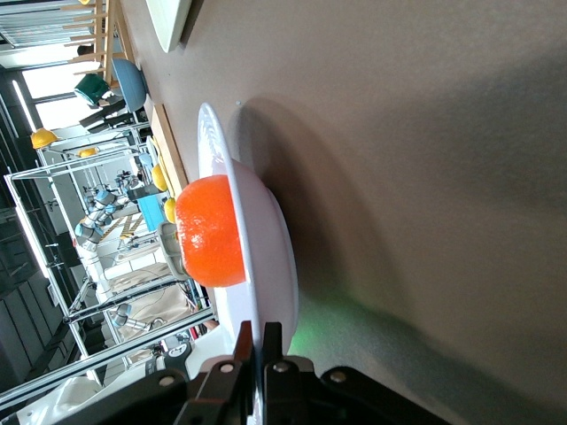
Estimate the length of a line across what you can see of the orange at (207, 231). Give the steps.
True span ≈ 6.6 cm
Edge pixels: (198, 180), (217, 286)
Span in pixels = √((217 - 198)² + (286 - 180)²) = 108 px
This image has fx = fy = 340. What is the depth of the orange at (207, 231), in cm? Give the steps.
Depth = focal length × true span / span in pixels = 340 × 6.6 / 108 = 20.8 cm
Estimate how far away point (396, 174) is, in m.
0.111
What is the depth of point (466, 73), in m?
0.078
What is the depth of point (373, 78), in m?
0.106
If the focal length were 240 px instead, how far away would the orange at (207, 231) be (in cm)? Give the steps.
Depth = focal length × true span / span in pixels = 240 × 6.6 / 108 = 14.7 cm
